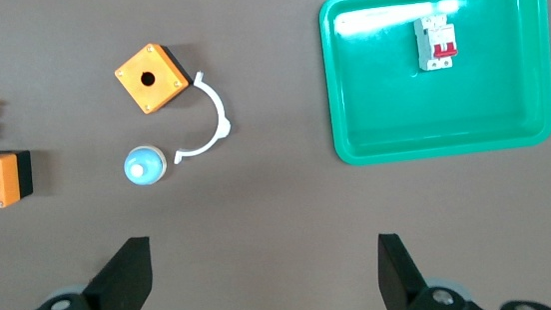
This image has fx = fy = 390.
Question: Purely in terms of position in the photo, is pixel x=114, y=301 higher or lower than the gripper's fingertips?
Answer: In the photo, pixel x=114, y=301 appears lower than the gripper's fingertips.

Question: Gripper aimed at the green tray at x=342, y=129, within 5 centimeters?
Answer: no

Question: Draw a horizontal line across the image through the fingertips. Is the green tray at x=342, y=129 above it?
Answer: Yes.

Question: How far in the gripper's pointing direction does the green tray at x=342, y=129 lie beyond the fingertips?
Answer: Close to 16.9 inches.

